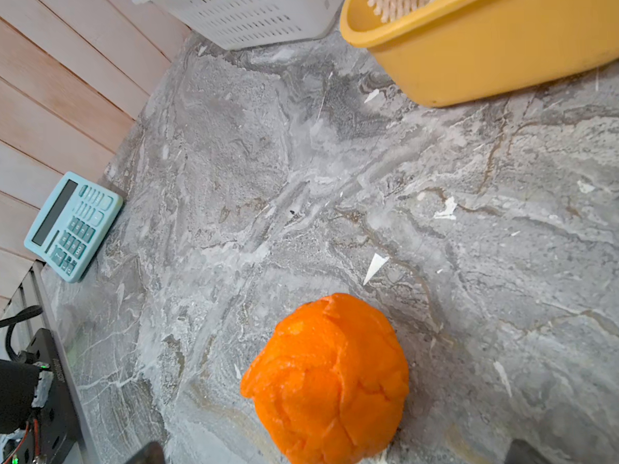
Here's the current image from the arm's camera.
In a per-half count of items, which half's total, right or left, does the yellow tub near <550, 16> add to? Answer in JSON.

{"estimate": "right"}

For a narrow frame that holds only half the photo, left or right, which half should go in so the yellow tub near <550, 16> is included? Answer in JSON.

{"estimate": "right"}

